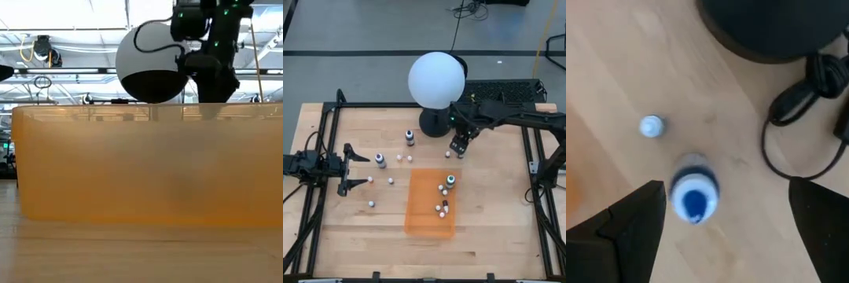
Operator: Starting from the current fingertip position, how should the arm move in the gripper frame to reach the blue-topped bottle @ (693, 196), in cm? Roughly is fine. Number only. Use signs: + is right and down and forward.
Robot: [-2, 3, 4]
